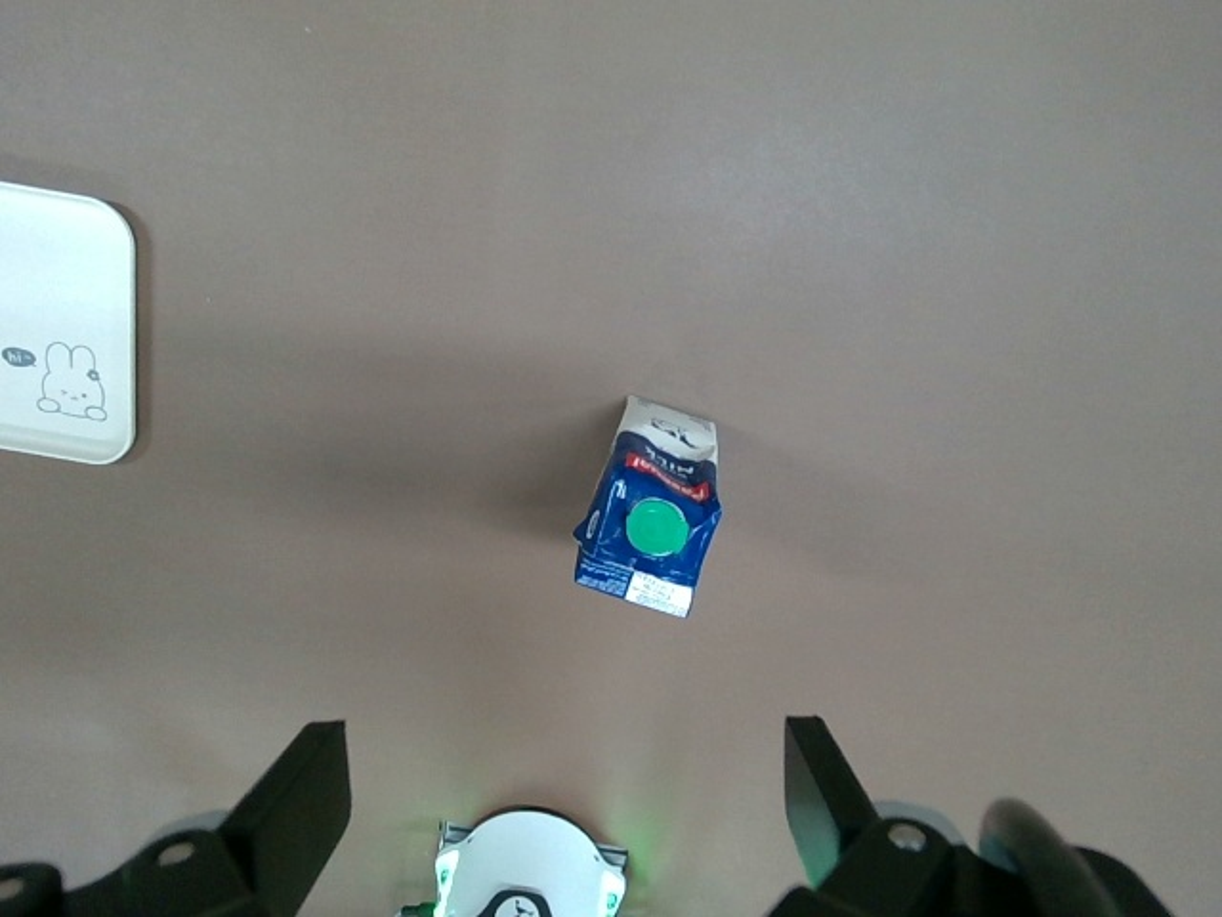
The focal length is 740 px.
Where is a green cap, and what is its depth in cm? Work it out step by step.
Pixel: (659, 530)
Opposite edges: (627, 527), (688, 527)
Size in the image = 688 - 627 = 61 px
Real size ≈ 3.4 cm
Depth = focal length × real size / size in the image = 740 × 3.4 / 61 = 41.2 cm
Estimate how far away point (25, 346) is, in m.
0.614
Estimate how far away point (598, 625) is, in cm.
66.2
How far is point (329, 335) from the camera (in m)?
0.604
